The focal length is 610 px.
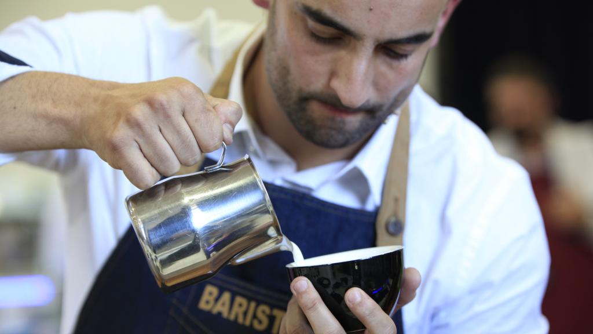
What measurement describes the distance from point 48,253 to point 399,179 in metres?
1.60

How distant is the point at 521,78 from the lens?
3215 millimetres

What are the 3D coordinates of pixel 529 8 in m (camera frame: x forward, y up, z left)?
(3.60, 0.93, -1.38)

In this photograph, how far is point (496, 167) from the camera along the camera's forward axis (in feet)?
4.37

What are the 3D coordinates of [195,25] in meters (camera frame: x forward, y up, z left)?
(1.43, 0.33, 0.24)

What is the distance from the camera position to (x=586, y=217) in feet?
9.19

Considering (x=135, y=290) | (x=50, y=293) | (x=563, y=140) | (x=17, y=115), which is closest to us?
(x=17, y=115)

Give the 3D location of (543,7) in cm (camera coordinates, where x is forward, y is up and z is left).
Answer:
(358, 94, -145)

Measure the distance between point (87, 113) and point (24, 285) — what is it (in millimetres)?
1624

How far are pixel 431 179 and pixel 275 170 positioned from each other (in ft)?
1.10

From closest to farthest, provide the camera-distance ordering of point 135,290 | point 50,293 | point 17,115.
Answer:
1. point 17,115
2. point 135,290
3. point 50,293

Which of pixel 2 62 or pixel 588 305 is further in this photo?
pixel 588 305

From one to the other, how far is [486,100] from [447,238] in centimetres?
266

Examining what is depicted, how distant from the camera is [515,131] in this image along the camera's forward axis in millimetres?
3201

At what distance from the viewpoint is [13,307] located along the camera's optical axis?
216 cm

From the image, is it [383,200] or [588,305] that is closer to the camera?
[383,200]

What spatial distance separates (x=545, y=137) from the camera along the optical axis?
3.16m

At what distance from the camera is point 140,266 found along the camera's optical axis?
121 centimetres

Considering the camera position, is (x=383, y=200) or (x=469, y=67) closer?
(x=383, y=200)

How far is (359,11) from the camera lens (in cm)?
97

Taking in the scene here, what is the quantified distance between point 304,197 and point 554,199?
6.92 feet

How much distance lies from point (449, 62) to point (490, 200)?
2.56 metres

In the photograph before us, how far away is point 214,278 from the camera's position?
3.78ft
